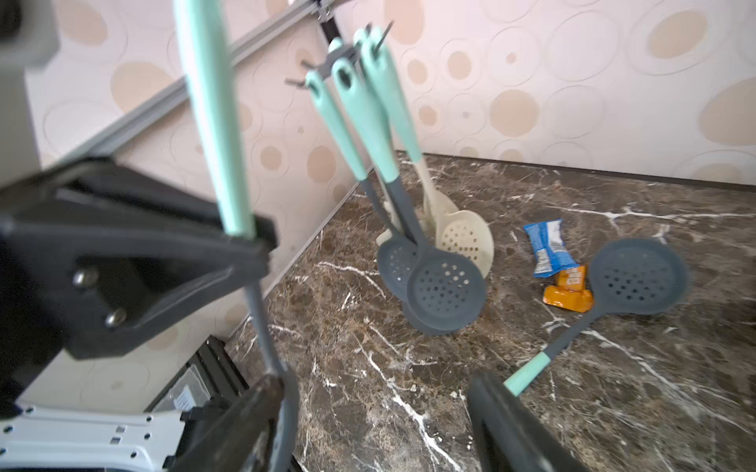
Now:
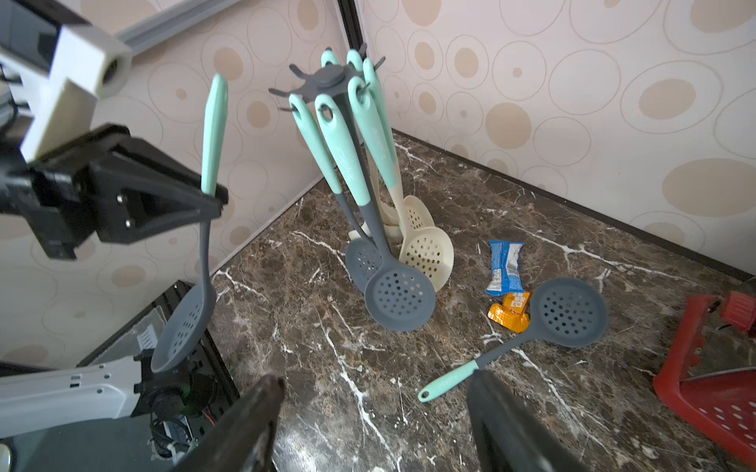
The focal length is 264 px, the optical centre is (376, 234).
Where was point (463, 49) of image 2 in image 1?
[454, 53]
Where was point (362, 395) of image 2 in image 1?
[422, 418]
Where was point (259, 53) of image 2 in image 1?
[265, 102]
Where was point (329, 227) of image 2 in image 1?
[353, 251]
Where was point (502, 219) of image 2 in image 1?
[530, 203]
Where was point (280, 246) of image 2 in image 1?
[307, 280]
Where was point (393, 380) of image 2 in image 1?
[454, 394]
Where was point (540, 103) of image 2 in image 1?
[541, 81]
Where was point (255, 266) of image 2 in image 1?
[284, 305]
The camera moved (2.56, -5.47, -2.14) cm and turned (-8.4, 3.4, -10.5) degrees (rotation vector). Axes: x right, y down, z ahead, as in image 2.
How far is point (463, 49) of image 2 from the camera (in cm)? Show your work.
Same point in image 1: (454, 53)
Lens distortion: small, but non-square pixels can throw off triangulation
Estimated depth ~ 55.4 cm
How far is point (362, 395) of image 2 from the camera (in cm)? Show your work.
Same point in image 1: (422, 418)
Lens distortion: small, but non-square pixels can throw off triangulation
Estimated depth ~ 45.0 cm
